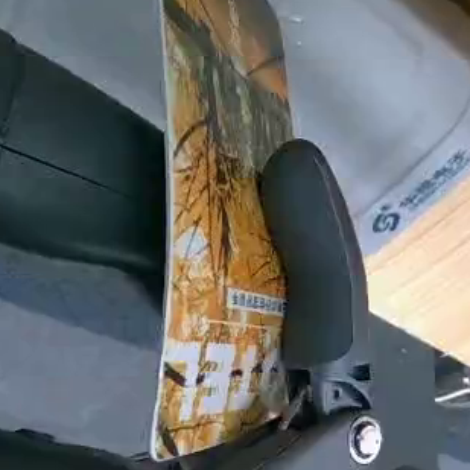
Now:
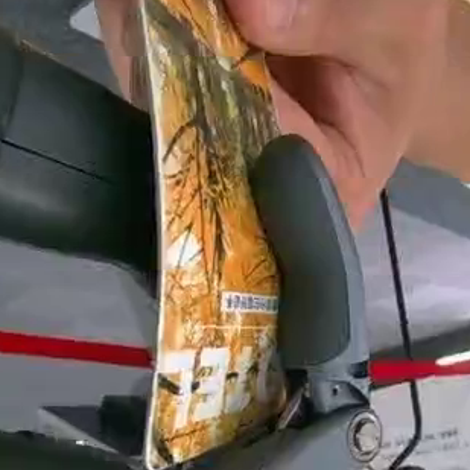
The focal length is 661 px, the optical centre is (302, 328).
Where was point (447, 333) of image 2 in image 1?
out of view
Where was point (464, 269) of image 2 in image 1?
out of view
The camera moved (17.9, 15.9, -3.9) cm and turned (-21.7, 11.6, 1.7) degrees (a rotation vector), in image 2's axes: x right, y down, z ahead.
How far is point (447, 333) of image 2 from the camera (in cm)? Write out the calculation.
In image 1: out of view, so can't triangulate
Depth ≈ 646.0 cm
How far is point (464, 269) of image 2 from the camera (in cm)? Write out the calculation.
In image 1: out of view, so can't triangulate
Depth ≈ 442.4 cm
